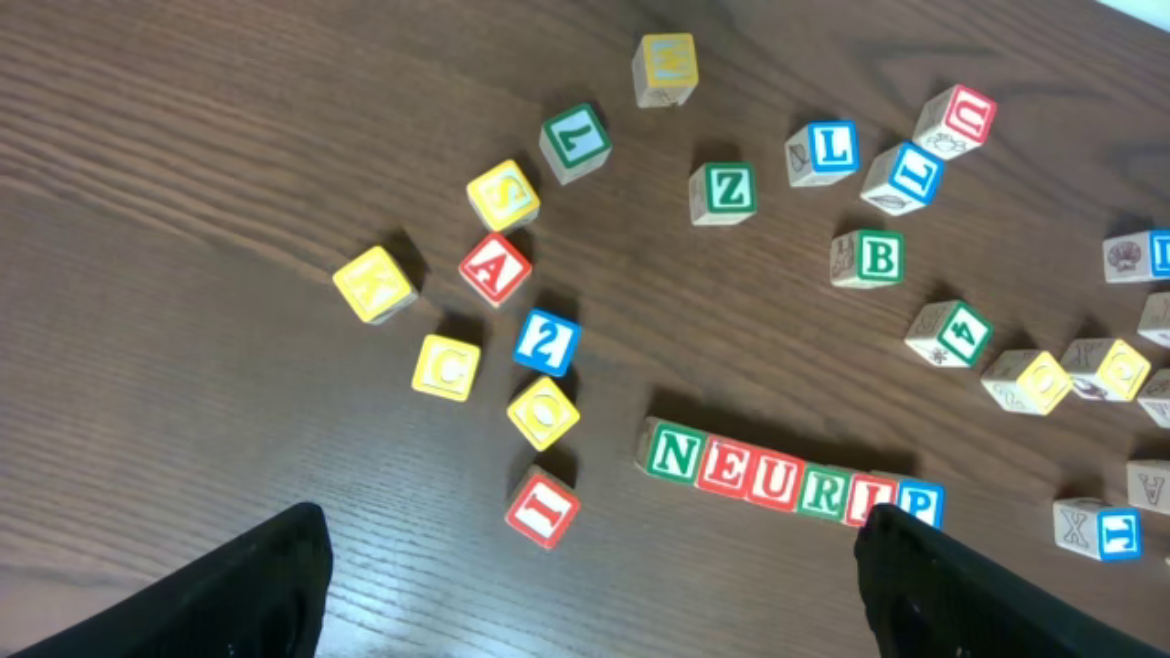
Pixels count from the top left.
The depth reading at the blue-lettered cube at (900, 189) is 14 in.
